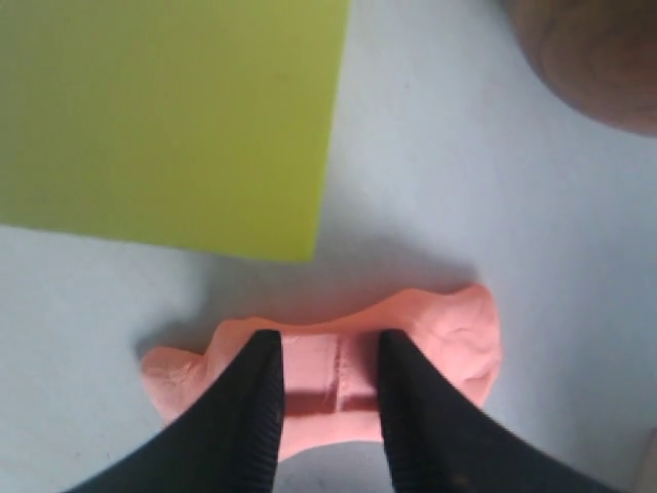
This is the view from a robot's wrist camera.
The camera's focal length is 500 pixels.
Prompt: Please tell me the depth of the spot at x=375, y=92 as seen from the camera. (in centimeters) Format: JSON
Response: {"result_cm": 13.0}

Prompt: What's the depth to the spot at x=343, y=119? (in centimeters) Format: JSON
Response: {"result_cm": 13.1}

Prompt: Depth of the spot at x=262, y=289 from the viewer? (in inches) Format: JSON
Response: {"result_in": 5.4}

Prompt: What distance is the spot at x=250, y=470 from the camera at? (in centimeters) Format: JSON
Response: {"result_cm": 7.9}

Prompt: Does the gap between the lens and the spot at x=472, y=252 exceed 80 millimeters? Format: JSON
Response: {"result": true}

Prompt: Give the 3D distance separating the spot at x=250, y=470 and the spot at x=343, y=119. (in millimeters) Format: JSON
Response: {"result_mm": 85}

